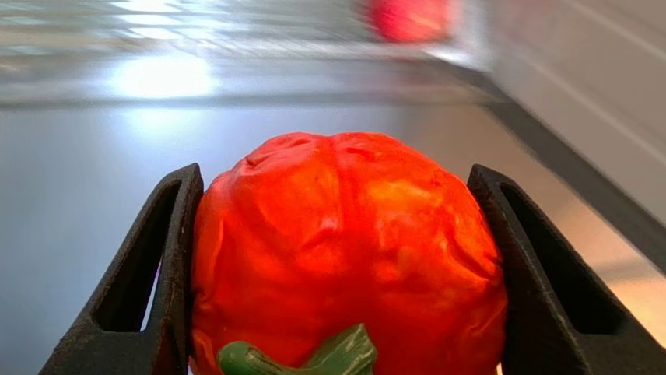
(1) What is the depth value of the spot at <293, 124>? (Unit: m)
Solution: around 0.60m
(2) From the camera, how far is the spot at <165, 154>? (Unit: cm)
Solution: around 56cm
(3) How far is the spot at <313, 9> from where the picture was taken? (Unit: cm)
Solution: around 51cm
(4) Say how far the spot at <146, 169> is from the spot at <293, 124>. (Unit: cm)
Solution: around 18cm
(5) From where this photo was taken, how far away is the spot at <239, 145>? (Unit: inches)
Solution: around 23in
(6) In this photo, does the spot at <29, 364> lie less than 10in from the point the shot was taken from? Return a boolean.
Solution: false
